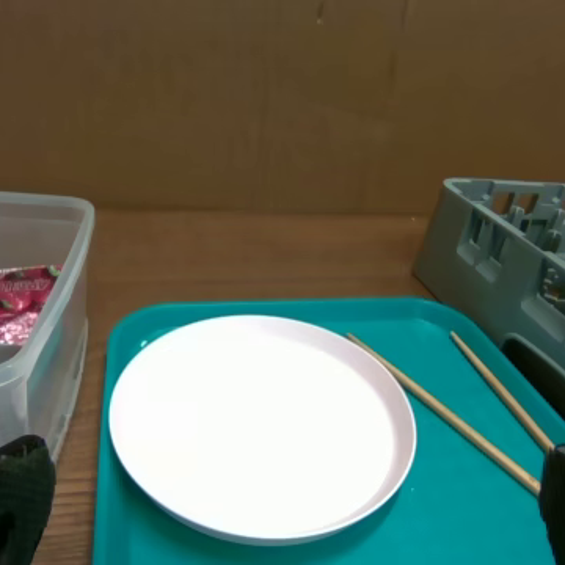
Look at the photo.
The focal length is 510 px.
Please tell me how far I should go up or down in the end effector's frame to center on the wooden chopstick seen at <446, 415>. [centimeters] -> down 16.7cm
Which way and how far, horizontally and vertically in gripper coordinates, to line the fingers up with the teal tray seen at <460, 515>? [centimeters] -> right 9.3cm, down 17.5cm
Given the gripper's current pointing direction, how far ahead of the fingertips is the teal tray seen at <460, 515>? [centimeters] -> 13.3cm
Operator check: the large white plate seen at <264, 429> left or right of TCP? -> left
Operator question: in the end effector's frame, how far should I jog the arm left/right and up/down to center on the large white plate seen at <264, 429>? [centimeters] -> left 2.2cm, down 15.1cm
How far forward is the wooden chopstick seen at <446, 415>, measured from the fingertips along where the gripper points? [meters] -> 0.210m
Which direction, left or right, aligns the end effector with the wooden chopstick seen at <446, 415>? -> right
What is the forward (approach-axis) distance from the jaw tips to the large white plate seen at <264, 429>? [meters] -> 0.178m
